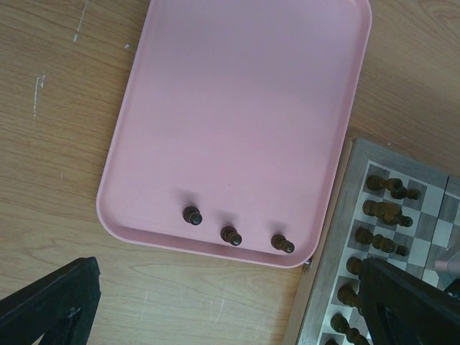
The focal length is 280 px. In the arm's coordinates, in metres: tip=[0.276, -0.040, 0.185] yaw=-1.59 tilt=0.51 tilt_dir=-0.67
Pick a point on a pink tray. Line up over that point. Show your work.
Pink tray: at (233, 118)
Going straight down, the gripper lands at: (169, 206)
Offset right in the picture ≈ 0.062 m
Offset up in the picture ≈ 0.083 m
Picture right, in the arm's axes = (cos(yaw), sin(yaw)) = (cos(-1.59), sin(-1.59)) = (-0.019, -1.000)
Picture up, in the arm's axes = (-sin(yaw), cos(yaw)) = (1.000, -0.019)
Move = offset right × picture right + offset up × picture up = 0.062 × (-0.019, -1.000) + 0.083 × (1.000, -0.019) = (0.082, -0.064) m
Target = tip + move = (0.276, -0.040) + (0.082, -0.064) = (0.358, -0.104) m
Length of the move = √(0.082² + (-0.064)²) = 0.104 m
Lined up before the move (within 0.02 m)? 0.104 ≥ 0.02, so no
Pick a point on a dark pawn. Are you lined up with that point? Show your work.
Dark pawn: at (280, 244)
Going straight down, the gripper lands at: (169, 206)
Offset right in the picture ≈ 0.107 m
Offset up in the picture ≈ -0.041 m
Picture right, in the arm's axes = (cos(yaw), sin(yaw)) = (cos(-1.59), sin(-1.59)) = (-0.019, -1.000)
Picture up, in the arm's axes = (-sin(yaw), cos(yaw)) = (1.000, -0.019)
Move = offset right × picture right + offset up × picture up = 0.107 × (-0.019, -1.000) + (-0.041) × (1.000, -0.019) = (-0.043, -0.106) m
Target = tip + move = (0.276, -0.040) + (-0.043, -0.106) = (0.233, -0.146) m
Length of the move = √((-0.043)² + (-0.106)²) = 0.114 m
Lined up (within 0.02 m)? 0.114 ≥ 0.02, so no
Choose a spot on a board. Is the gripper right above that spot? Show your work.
Board: at (433, 233)
Going straight down, the gripper lands at: (169, 206)
Offset right in the picture ≈ 0.306 m
Offset up in the picture ≈ -0.044 m
Picture right, in the arm's axes = (cos(yaw), sin(yaw)) = (cos(-1.59), sin(-1.59)) = (-0.019, -1.000)
Picture up, in the arm's axes = (-sin(yaw), cos(yaw)) = (1.000, -0.019)
Move = offset right × picture right + offset up × picture up = 0.306 × (-0.019, -1.000) + (-0.044) × (1.000, -0.019) = (-0.050, -0.305) m
Target = tip + move = (0.276, -0.040) + (-0.050, -0.305) = (0.226, -0.345) m
Length of the move = √((-0.050)² + (-0.305)²) = 0.309 m
Lined up (within 0.02 m)? 0.309 ≥ 0.02, so no
